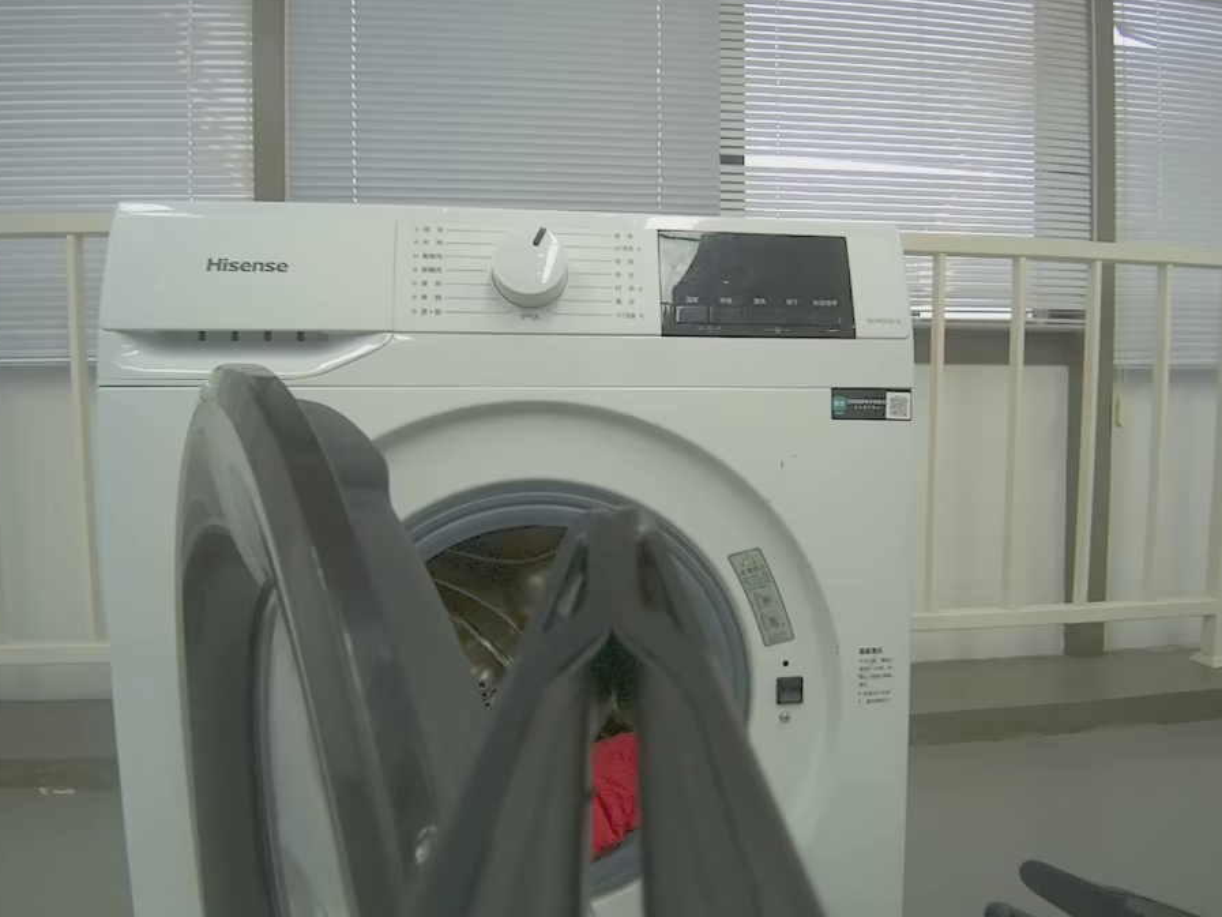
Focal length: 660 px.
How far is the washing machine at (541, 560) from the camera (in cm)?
46.7
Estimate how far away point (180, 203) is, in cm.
45.5
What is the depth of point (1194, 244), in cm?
151.6
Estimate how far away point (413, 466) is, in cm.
47.6
